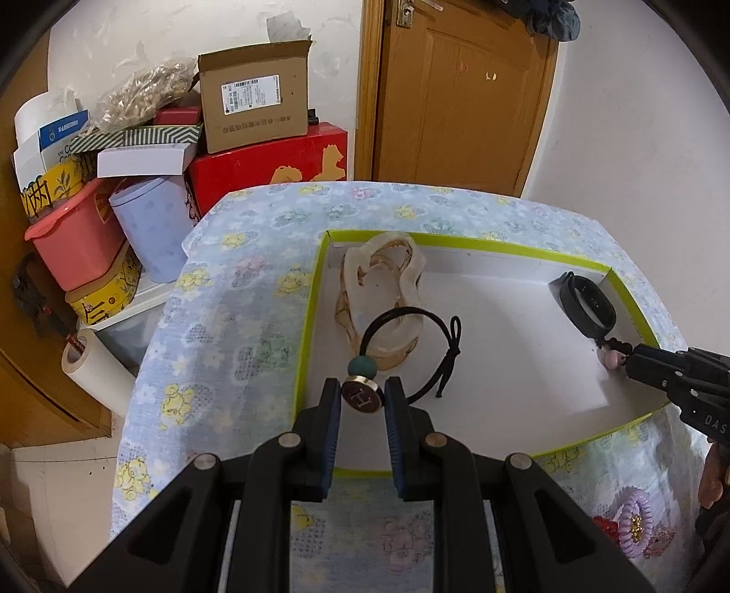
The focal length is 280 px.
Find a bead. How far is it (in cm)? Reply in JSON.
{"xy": [361, 365], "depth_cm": 12.5}
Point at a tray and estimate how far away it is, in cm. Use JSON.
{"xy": [530, 386], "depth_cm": 14.9}
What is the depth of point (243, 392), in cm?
14.2
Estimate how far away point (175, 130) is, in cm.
37.7
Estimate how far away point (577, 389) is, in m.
0.15
